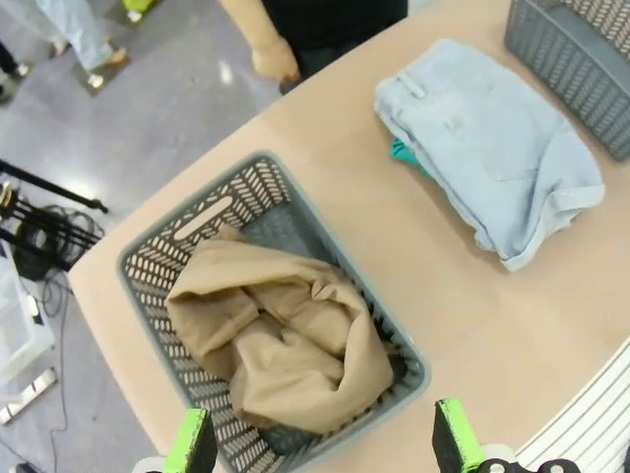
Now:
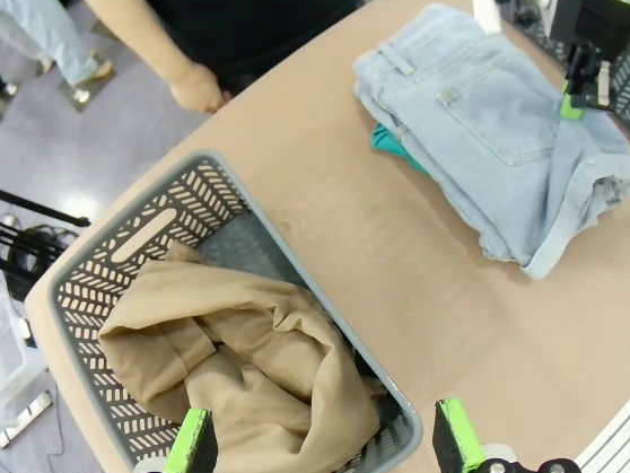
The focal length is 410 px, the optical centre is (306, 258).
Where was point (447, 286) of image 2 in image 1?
[448, 271]
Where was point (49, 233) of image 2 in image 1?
[59, 213]
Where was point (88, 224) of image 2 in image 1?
[100, 206]
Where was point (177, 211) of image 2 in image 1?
[233, 199]
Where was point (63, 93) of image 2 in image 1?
[77, 77]
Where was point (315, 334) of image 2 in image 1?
[348, 301]
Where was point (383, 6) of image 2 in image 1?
[404, 31]
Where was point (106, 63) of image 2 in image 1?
[121, 50]
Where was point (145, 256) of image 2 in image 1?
[200, 236]
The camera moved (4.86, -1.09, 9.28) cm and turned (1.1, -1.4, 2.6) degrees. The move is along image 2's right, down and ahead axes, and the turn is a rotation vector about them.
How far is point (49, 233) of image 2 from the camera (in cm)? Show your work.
Same point in image 1: (59, 213)
Lens distortion: too large to triangulate
Depth: about 161.0 cm
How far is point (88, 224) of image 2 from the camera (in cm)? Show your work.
Same point in image 1: (100, 206)
Lens distortion: too large to triangulate
Depth: about 150.6 cm
